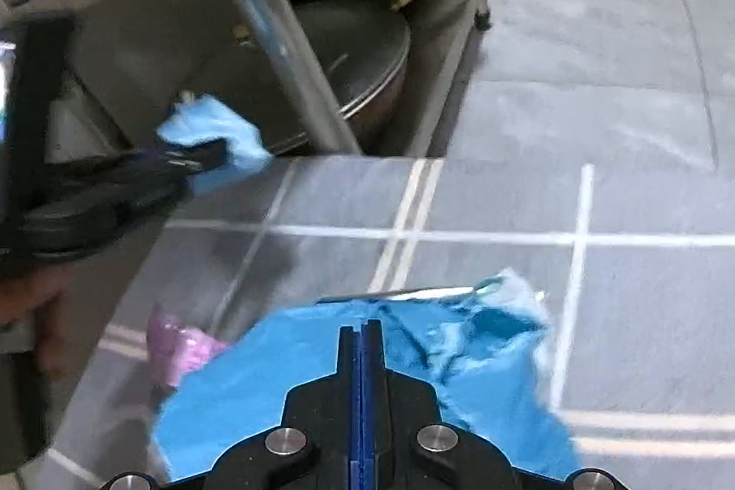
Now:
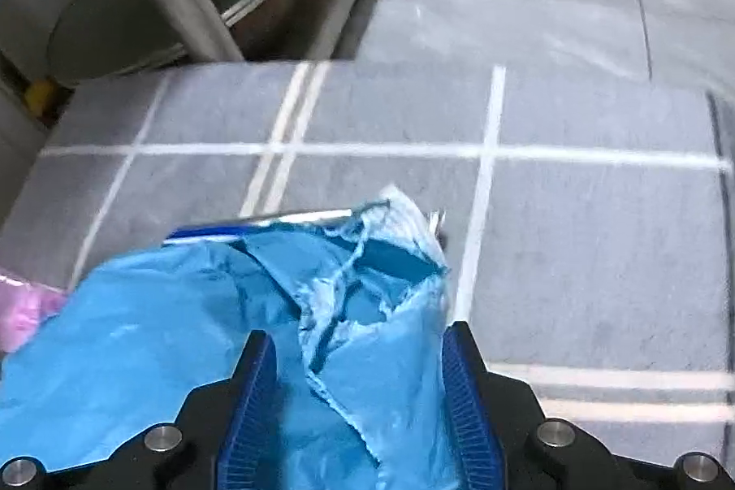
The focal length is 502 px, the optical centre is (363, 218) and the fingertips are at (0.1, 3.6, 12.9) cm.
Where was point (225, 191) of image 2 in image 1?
[355, 269]
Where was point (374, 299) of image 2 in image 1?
[486, 347]
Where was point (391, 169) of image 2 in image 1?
[501, 254]
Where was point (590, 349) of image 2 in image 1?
[663, 398]
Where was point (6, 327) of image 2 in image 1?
[177, 367]
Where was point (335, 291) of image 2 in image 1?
[456, 333]
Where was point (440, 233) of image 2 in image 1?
[543, 307]
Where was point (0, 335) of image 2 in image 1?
[172, 374]
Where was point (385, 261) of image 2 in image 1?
[497, 328]
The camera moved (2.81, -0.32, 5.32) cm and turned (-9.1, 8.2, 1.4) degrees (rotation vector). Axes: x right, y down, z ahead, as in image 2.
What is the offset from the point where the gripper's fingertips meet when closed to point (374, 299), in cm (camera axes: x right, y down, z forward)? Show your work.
In image 1: (486, 347)
Lens distortion: too large to triangulate
Depth by eye: about 13.9 cm
Right of the camera = (x - centre x) * depth / focal length = (374 - 363) * 13.9 / 502 = 0.3 cm
Down from the camera = (y - centre y) * depth / focal length = (299 - 218) * 13.9 / 502 = 2.2 cm
Offset = (right, down, depth) - fingertips = (0.3, 2.2, 13.9) - (0.1, 3.6, 12.9) = (0.2, -1.4, 1.0) cm
Would closing now pinch that exact spot? maybe
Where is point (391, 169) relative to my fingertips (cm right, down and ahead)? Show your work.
In image 1: (501, 254)
Lens distortion: too large to triangulate
Depth by eye: about 27.4 cm
Right of the camera = (x - centre x) * depth / focal length = (391 - 363) * 27.4 / 502 = 1.5 cm
Down from the camera = (y - centre y) * depth / focal length = (169 - 218) * 27.4 / 502 = -2.7 cm
Offset = (right, down, depth) - fingertips = (1.5, -2.7, 27.4) - (0.1, 3.6, 12.9) = (1.4, -6.3, 14.5) cm
Would closing now pinch that exact spot? no
